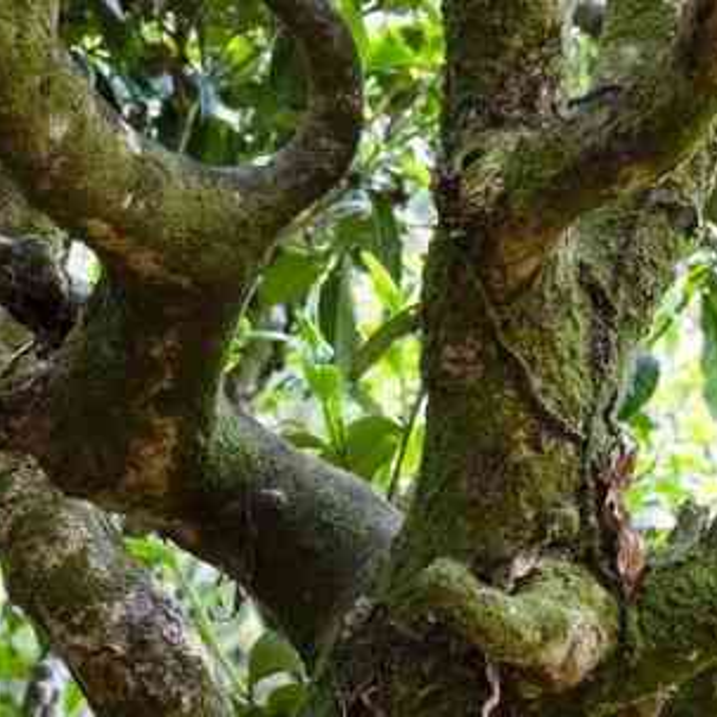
1. Could you tell me how long the knot on branch located at x=526, y=621 is in the real world? In meters, please.
Around 0.15 m, longest side.
2. With the gripper opened to 0.2 m, will the knot on branch located at x=526, y=621 fit between the fingers? Answer yes or no.
Yes
3. camera to the knot on branch located at x=526, y=621 distance pls
In meters, please.
Roughly 1.94 m from the viewpoint.
